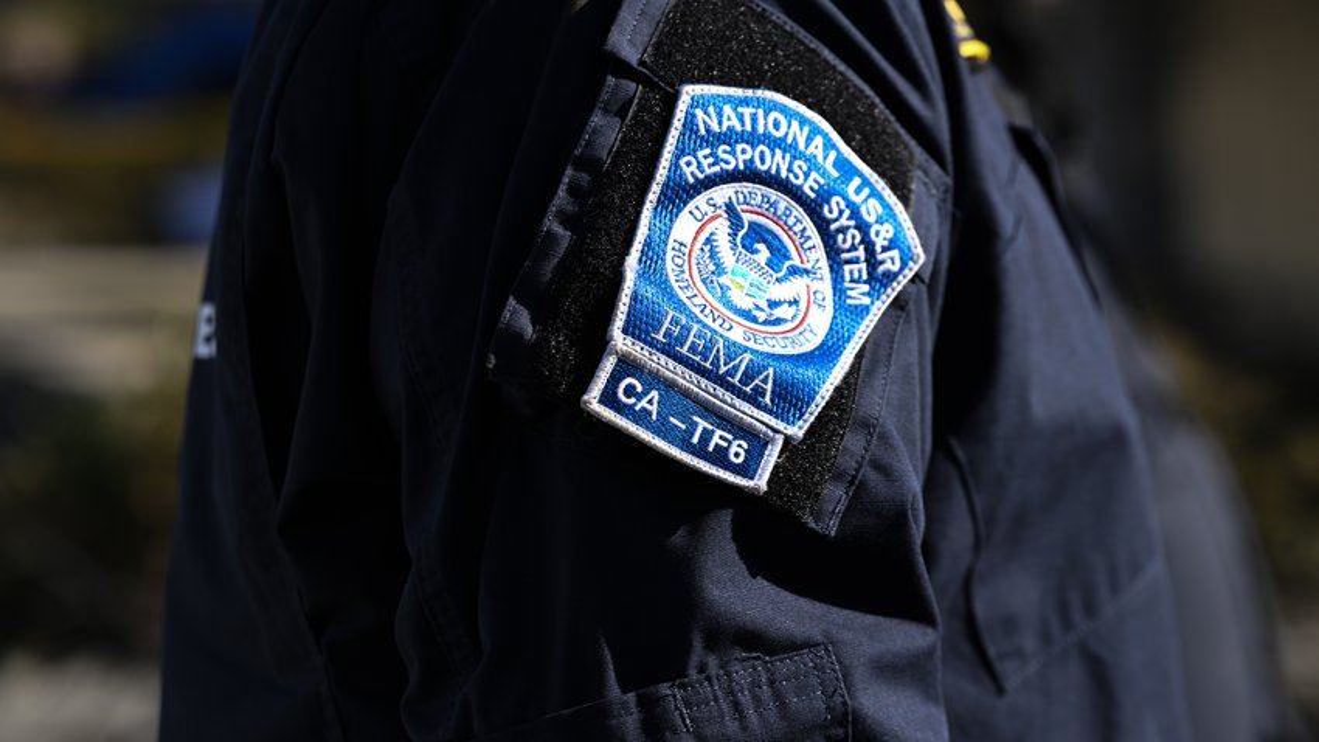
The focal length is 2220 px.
Along its longest axis, the fema patch @ column 747, row 281 measures 9.3 centimeters.
For the fema patch @ column 747, row 281, the width is 6.3 centimeters.
The camera depth at the fema patch @ column 747, row 281 is 55.3 centimeters.
